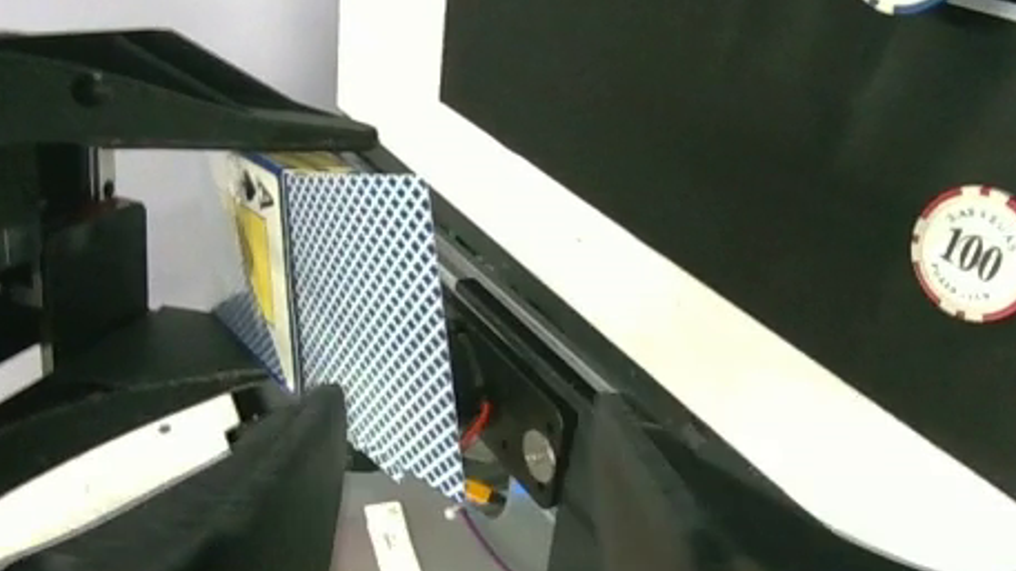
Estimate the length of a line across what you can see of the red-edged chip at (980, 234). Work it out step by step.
Physical span: about 4.0 cm
Endpoints: (980, 185), (980, 321)
Span in the image = 321 - 185 = 136 px
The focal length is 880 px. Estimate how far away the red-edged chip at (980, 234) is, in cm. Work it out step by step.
Distance = focal length * physical span / span in the image = 880 * 4.0 / 136 = 25.9 cm
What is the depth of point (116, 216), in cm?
27.5
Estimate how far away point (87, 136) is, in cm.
21.6
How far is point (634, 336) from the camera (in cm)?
40.6
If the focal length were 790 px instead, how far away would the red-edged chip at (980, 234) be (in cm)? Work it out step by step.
Distance = focal length * physical span / span in the image = 790 * 4.0 / 136 = 23.2 cm
